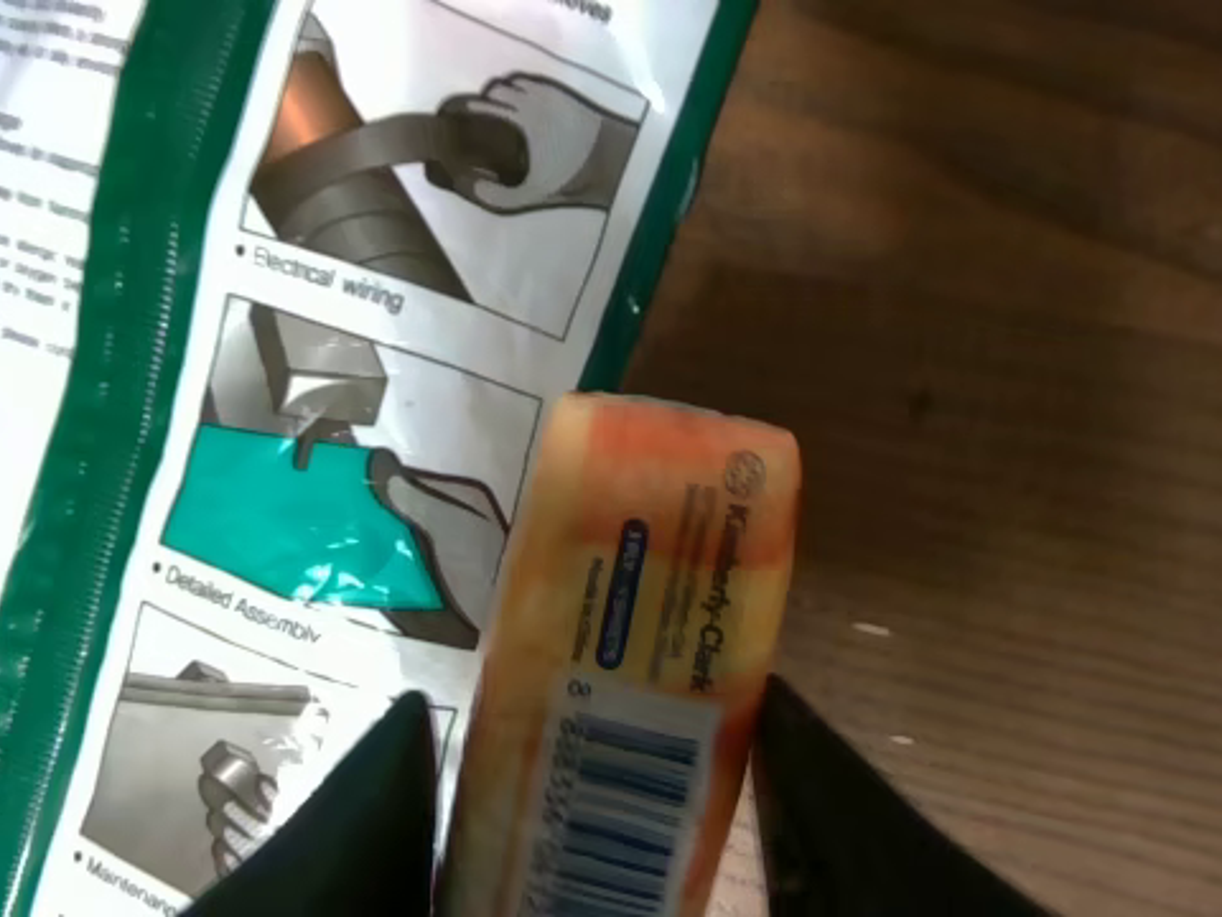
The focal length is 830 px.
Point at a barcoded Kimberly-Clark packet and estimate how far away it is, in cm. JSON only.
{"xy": [635, 666], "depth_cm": 7.8}
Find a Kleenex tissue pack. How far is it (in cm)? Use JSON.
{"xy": [645, 587], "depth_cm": 7.7}
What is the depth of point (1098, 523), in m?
0.122
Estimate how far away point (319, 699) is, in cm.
11.8
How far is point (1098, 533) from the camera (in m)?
0.122
